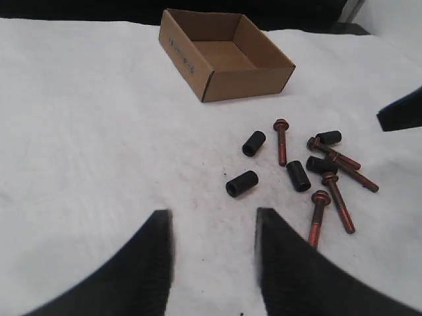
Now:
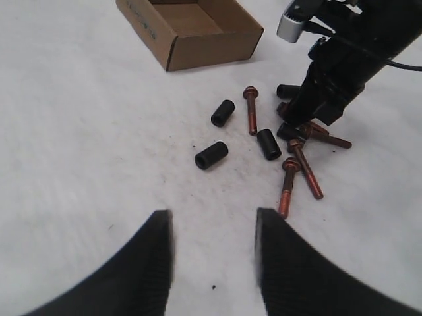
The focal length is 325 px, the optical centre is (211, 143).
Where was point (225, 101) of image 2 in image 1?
[256, 132]
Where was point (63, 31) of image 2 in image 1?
[111, 64]
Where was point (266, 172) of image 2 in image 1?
[296, 204]
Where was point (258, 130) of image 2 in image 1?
[288, 162]
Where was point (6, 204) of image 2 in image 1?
[52, 218]
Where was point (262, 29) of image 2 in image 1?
[294, 66]
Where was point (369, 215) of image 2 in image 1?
[402, 254]
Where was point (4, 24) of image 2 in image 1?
[59, 56]
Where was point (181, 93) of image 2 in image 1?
[214, 123]
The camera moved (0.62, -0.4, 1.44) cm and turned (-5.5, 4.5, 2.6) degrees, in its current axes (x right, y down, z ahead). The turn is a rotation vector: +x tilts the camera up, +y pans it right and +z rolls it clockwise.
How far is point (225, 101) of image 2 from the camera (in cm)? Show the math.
Match in image 1: (256, 132)
Lens distortion: small
Without the rotation = (256, 132) rotated by (5.5, -4.5, -2.6) degrees = (229, 99)
Shift in x = 229 − 225 = 4 px, too small to triangulate
Depth by eye ≈ 38.6 cm
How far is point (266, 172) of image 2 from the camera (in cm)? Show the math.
Match in image 1: (296, 204)
Lens distortion: small
Without the rotation = (296, 204) rotated by (5.5, -4.5, -2.6) degrees = (270, 168)
Shift in x = 270 − 266 = 4 px, too small to triangulate
Depth by eye ≈ 35.3 cm
